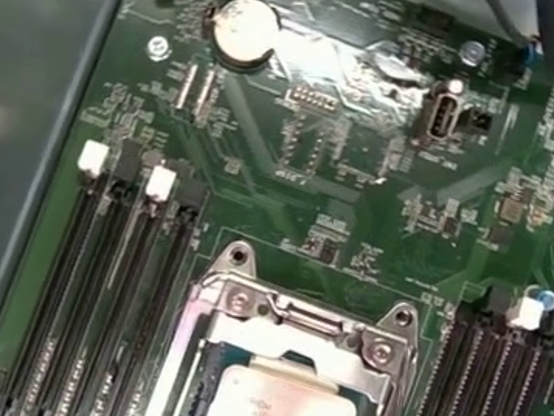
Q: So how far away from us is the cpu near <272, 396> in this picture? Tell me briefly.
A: The estimated depth of the cpu near <272, 396> from the camera is 184 mm.
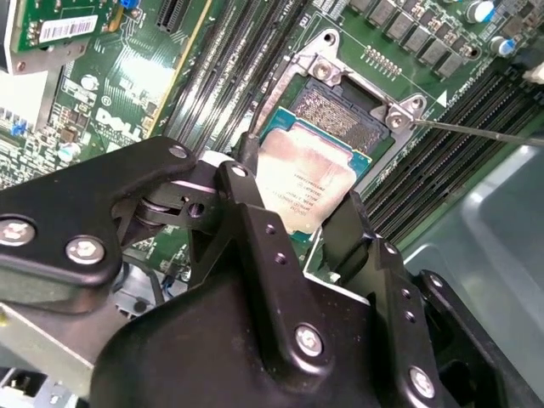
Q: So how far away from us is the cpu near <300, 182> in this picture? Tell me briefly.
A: The estimated depth of the cpu near <300, 182> from the camera is 142 mm.
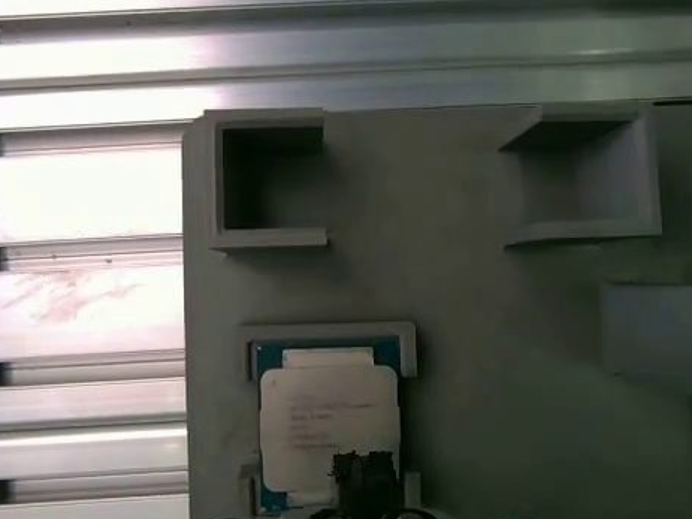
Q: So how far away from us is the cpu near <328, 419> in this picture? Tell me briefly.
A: The estimated depth of the cpu near <328, 419> from the camera is 184 mm.
